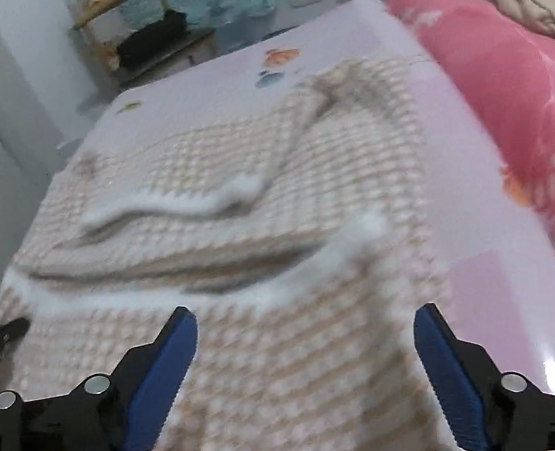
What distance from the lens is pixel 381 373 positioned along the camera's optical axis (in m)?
0.14

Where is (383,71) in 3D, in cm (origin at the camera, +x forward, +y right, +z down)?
(25.6, 8.2, -12.3)

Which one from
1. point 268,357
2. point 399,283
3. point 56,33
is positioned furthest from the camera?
point 56,33

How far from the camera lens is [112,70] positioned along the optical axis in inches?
48.58

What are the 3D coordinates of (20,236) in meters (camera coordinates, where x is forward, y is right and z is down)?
(1.226, -1.103, 0.049)

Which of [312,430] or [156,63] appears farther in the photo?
[156,63]

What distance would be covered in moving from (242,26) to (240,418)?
5.734ft

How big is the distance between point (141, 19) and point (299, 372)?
187.9 centimetres

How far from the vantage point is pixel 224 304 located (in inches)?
7.73

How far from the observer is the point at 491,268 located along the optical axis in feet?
0.53

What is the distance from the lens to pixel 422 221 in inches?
7.12

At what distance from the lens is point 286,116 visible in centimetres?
27.3

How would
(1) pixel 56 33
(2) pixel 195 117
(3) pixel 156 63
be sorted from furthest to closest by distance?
(1) pixel 56 33
(3) pixel 156 63
(2) pixel 195 117

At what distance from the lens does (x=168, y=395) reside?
0.09 meters

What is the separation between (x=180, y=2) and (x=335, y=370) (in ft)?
5.99

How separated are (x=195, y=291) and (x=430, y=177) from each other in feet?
0.55

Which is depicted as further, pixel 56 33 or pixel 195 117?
pixel 56 33

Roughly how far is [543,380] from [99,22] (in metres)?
1.82

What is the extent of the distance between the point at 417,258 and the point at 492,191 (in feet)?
0.25

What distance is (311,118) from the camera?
0.917 feet

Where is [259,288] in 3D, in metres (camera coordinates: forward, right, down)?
(0.198, -0.010, 0.036)

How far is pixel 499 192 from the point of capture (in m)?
0.19

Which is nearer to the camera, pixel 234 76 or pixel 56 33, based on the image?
pixel 234 76
